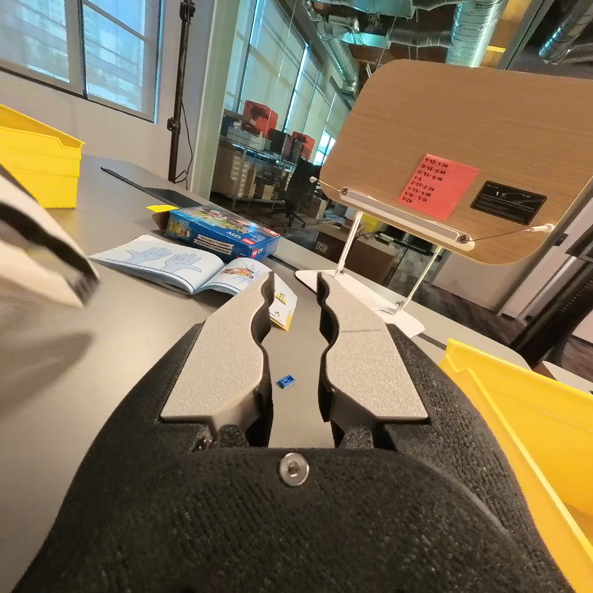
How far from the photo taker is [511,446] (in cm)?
11.7

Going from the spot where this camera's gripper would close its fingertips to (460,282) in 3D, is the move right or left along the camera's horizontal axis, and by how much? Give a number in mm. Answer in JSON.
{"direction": "right", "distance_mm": 2369}

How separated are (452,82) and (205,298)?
1.534ft

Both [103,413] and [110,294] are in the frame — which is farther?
[110,294]

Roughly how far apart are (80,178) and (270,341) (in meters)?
0.596

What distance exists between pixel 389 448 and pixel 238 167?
4111 mm

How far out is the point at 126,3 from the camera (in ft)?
7.677

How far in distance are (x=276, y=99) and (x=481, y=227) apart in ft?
18.129

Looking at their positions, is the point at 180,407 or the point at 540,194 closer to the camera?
the point at 180,407

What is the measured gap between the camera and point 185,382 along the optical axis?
0.072 meters

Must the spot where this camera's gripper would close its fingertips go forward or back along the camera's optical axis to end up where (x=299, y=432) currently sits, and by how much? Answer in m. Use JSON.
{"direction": "forward", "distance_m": 0.046}

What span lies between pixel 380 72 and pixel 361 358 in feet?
1.730

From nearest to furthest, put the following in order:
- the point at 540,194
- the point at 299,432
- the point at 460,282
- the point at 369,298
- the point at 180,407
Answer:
the point at 180,407, the point at 299,432, the point at 540,194, the point at 369,298, the point at 460,282

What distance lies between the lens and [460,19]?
2.765 m

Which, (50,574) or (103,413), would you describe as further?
(103,413)

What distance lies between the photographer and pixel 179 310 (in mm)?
277

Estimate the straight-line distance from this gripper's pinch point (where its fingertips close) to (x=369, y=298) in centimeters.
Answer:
35.4

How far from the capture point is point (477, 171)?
13.52 inches

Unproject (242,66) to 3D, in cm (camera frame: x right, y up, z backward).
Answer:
(-78.6, 337.3, -365.0)

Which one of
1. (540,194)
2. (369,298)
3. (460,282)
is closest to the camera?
(540,194)

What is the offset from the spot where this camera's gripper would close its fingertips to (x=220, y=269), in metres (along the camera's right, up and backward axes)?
(-0.116, 0.028, -0.227)

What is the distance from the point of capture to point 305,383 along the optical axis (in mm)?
246

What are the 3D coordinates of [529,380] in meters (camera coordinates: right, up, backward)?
(0.177, -0.064, -0.189)

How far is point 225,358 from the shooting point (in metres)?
0.080

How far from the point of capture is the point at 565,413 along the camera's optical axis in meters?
0.192

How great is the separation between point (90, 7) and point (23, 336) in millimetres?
3577

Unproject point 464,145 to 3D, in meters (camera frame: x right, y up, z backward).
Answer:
(0.238, 0.213, -0.352)
